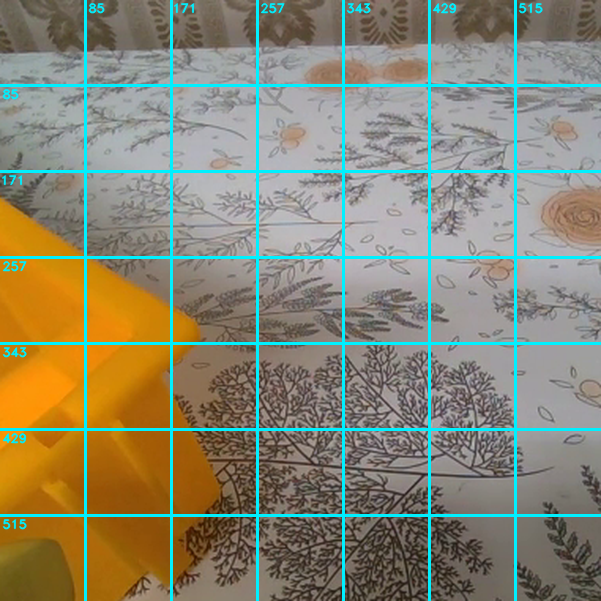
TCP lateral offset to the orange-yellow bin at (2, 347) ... left 5.2 in
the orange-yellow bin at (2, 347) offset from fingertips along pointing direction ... 5.0 in
